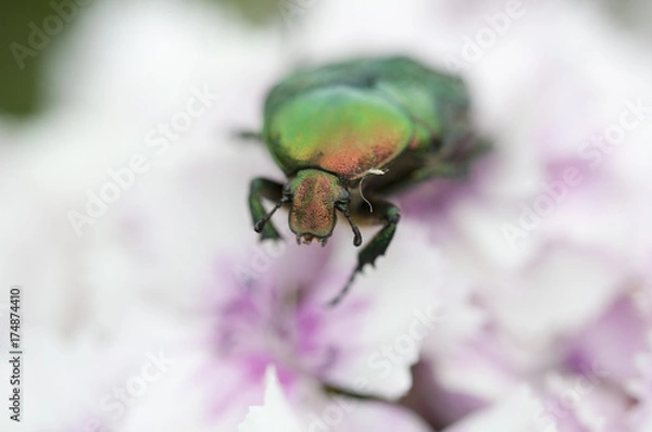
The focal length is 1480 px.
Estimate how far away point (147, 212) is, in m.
0.083
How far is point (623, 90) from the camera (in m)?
0.089
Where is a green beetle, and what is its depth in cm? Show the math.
Position in the image: (360, 147)
Edge pixels: (251, 212), (464, 86)
Apparent size = √((464 - 251)² + (212 - 86)²) = 247 px
Physical size ≈ 1.2 cm
Distance = focal length × physical size / apparent size = 1480 × 1.2 / 247 = 7.2 cm
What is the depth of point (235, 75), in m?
0.091
